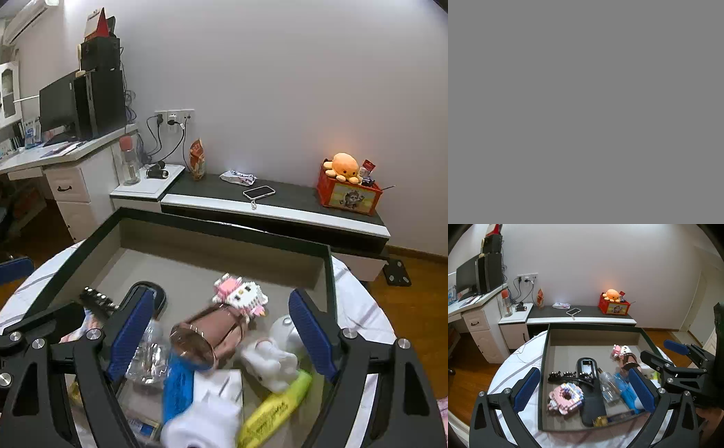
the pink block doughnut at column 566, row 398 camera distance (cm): 15.7
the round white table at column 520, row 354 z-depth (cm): 23.2
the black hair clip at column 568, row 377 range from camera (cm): 18.8
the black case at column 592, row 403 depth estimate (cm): 16.1
